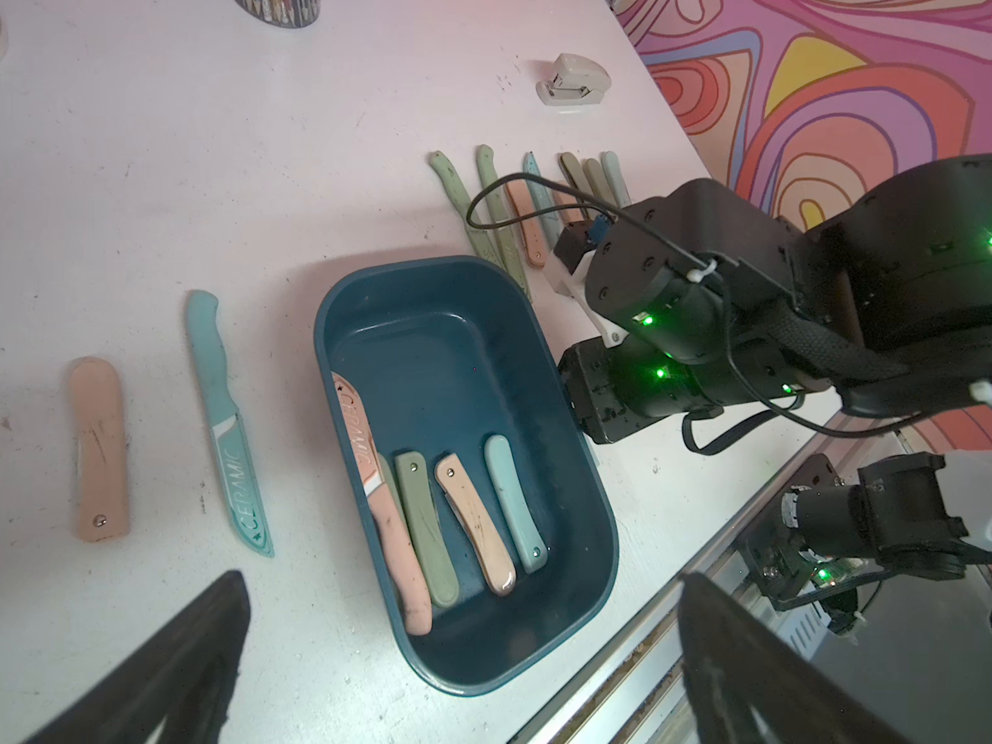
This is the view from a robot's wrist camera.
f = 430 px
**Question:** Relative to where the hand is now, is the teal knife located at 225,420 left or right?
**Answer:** To center on the teal knife located at 225,420, the arm must translate left.

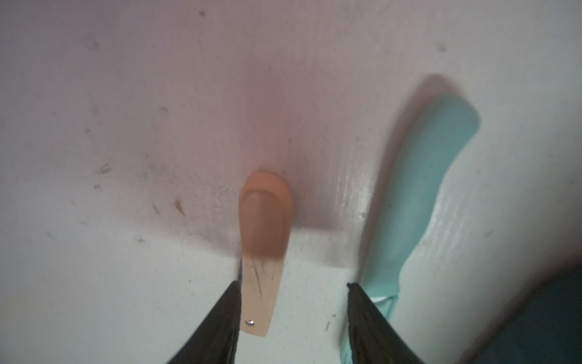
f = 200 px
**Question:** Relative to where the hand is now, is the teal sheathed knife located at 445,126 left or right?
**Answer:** To center on the teal sheathed knife located at 445,126, the arm must translate right.

